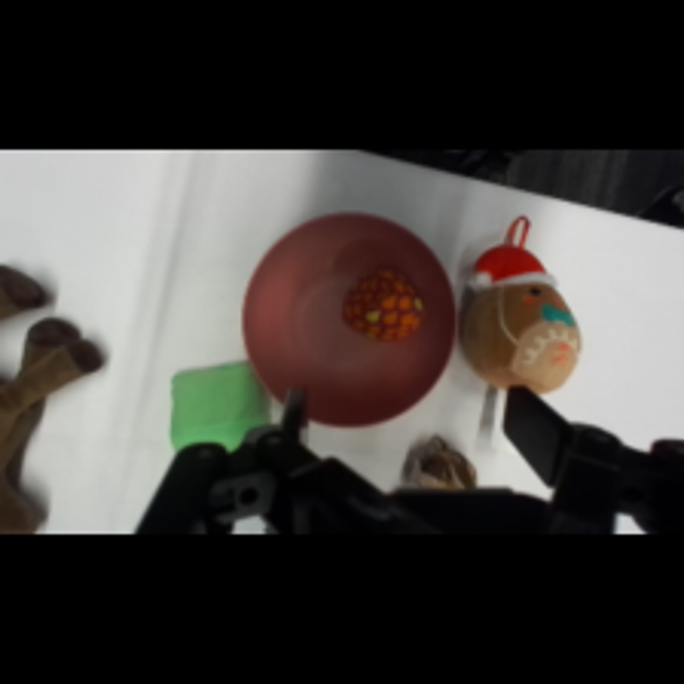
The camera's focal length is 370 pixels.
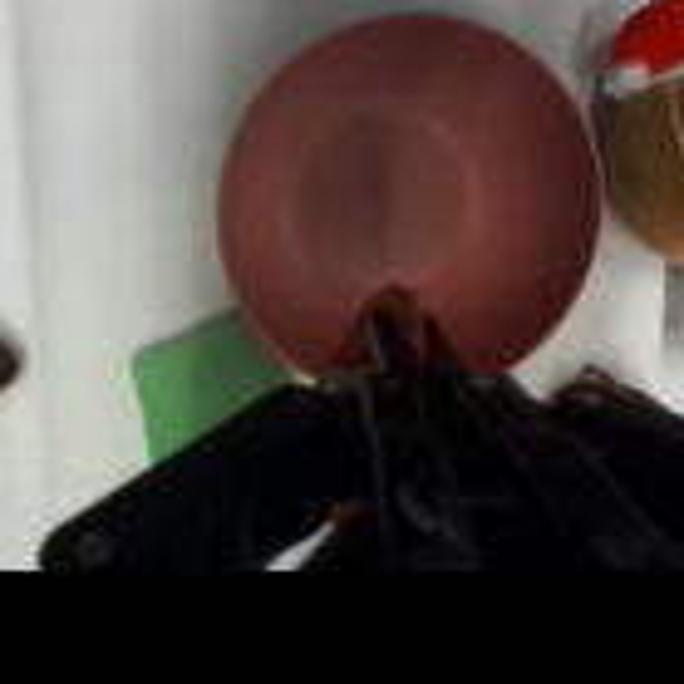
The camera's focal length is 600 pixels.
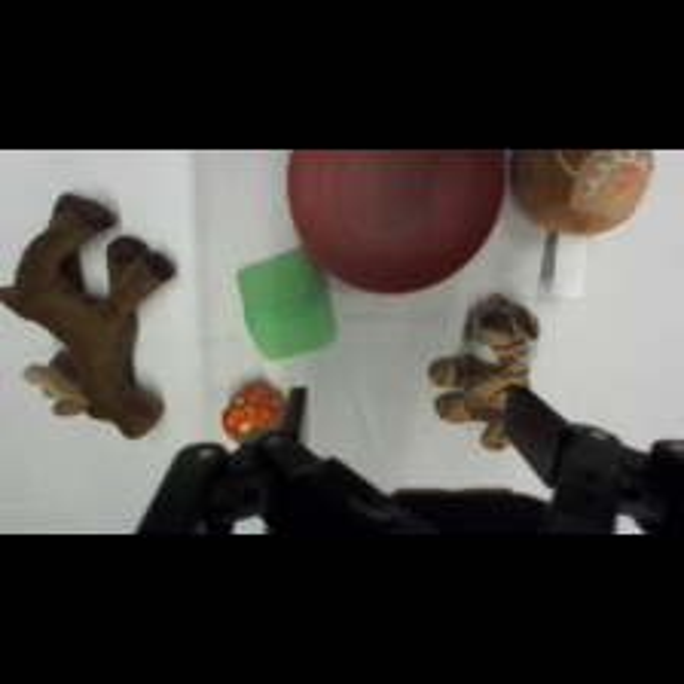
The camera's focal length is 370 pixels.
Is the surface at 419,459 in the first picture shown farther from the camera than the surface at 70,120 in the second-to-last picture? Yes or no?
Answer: yes
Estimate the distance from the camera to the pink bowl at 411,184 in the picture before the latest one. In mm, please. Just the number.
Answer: 317
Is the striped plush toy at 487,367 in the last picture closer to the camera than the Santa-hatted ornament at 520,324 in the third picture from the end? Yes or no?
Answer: no
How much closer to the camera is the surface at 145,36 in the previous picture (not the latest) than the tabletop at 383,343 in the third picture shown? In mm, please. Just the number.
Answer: 107
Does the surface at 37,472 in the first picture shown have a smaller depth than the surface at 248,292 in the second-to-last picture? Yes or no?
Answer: no
